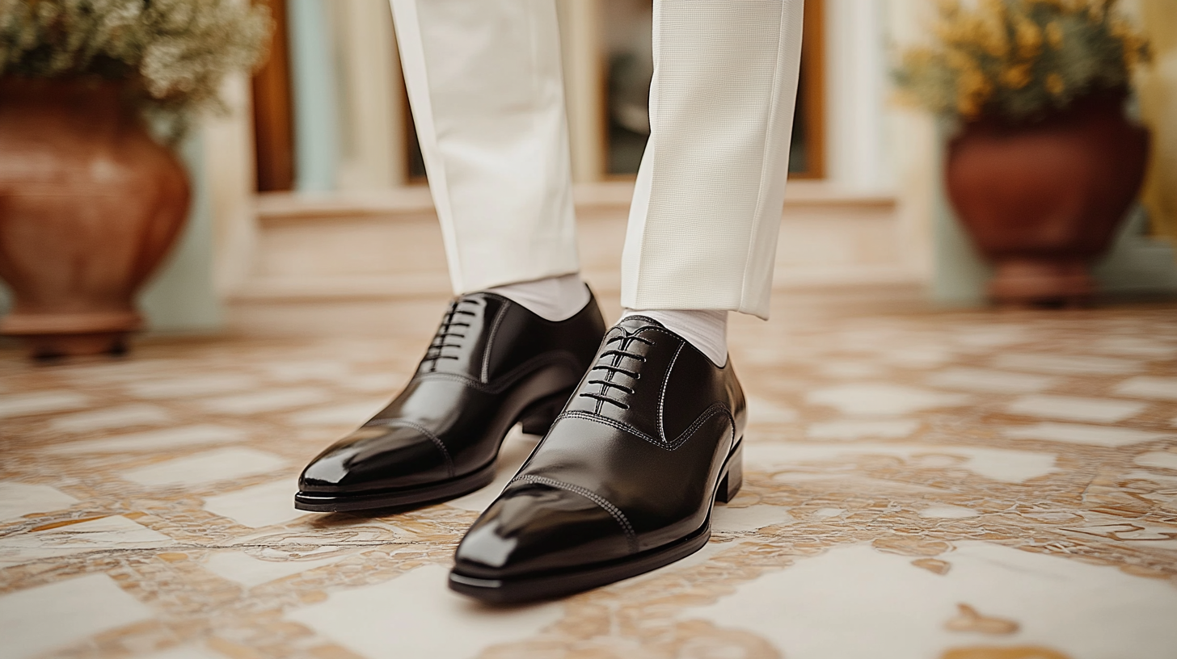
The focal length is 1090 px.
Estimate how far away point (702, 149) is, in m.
0.718
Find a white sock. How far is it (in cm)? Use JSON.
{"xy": [549, 295], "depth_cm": 89.3}
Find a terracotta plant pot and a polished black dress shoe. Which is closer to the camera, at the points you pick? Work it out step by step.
Terracotta plant pot: pixel (1048, 197), depth ≈ 223.5 cm
Polished black dress shoe: pixel (457, 409), depth ≈ 79.9 cm
Depths: 79.9 < 223.5
Closer to the camera: polished black dress shoe
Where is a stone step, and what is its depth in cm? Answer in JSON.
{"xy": [413, 252], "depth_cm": 257.8}
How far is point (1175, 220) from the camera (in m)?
2.521
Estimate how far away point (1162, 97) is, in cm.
248.9
